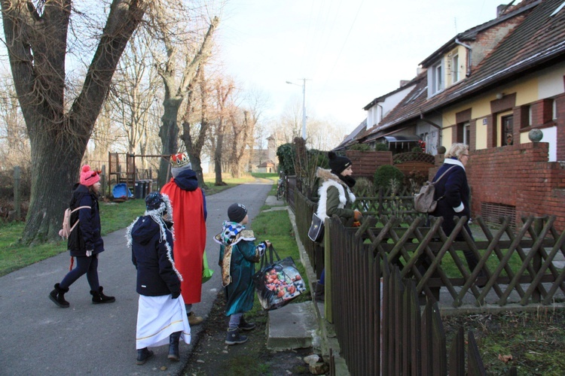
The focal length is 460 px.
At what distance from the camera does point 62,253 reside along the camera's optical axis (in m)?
9.36

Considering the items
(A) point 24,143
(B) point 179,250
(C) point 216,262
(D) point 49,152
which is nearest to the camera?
(B) point 179,250

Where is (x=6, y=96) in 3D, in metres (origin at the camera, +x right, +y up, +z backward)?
(-6.09, 2.02, -10.04)

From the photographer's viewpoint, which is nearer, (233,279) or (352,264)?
(352,264)

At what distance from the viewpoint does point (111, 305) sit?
18.9ft

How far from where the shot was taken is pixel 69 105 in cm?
1059

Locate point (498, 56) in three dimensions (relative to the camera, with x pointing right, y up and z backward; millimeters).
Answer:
(6837, 4164, -14422)

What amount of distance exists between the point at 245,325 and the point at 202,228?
118 centimetres

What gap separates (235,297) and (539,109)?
941cm

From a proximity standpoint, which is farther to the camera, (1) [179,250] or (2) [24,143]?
(2) [24,143]

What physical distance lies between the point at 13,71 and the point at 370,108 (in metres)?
23.6

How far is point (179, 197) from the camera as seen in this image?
5.02 m

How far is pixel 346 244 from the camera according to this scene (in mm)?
3502

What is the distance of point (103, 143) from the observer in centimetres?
2955

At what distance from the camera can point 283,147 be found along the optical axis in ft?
77.9

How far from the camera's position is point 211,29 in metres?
22.0

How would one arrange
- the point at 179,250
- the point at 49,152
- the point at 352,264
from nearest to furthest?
the point at 352,264 < the point at 179,250 < the point at 49,152

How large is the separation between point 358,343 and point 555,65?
9.60 metres

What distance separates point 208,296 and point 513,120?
979cm

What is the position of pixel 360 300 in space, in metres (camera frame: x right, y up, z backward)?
(0.52, -0.75, -3.03)

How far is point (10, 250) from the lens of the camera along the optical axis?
31.5ft

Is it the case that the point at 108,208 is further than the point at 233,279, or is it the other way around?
the point at 108,208

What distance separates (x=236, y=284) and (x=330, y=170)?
1785 mm
